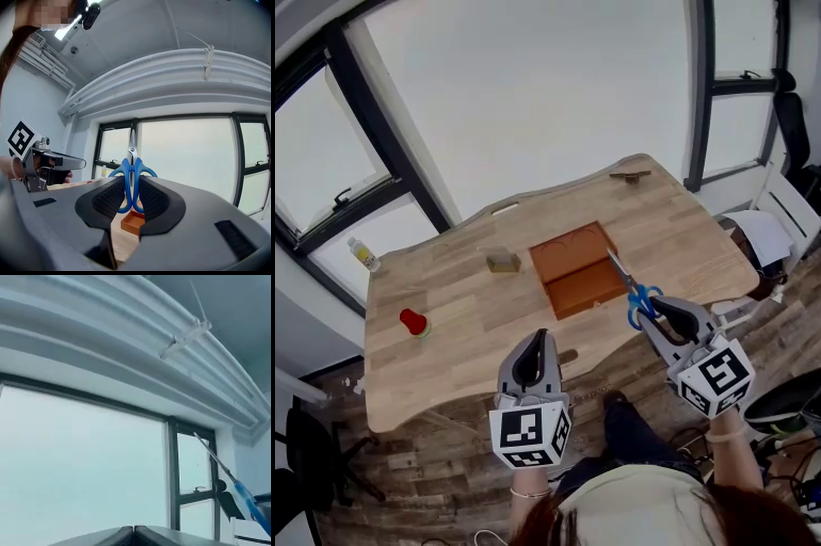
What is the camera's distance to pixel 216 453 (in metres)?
2.173

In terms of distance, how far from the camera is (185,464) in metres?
1.790

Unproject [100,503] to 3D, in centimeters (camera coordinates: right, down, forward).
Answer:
(-25.4, 67.8, 110.8)

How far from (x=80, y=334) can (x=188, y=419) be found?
53.48 inches

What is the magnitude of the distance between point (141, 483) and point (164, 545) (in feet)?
4.703

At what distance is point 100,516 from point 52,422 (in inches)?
30.14

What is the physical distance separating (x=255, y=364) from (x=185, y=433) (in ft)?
7.879

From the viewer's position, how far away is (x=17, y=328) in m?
0.844

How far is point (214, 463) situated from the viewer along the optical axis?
2110mm

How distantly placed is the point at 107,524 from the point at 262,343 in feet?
11.710

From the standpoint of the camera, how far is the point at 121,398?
141.6cm

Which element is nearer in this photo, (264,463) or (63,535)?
(63,535)

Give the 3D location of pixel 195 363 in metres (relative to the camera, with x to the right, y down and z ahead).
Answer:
(0.471, -0.378, 1.327)

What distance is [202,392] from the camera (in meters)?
1.753

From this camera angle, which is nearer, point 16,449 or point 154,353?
point 16,449

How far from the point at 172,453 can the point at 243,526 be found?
37.64 inches

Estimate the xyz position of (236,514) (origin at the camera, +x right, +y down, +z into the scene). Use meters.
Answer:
(1.168, 1.112, 1.536)

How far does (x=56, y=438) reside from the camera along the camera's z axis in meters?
1.095

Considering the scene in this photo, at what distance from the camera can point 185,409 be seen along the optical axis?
5.347ft

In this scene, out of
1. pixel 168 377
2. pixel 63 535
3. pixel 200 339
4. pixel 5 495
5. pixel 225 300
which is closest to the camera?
pixel 5 495

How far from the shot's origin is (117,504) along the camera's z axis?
1182mm

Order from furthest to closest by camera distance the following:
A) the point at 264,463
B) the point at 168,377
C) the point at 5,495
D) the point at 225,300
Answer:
the point at 264,463
the point at 225,300
the point at 168,377
the point at 5,495
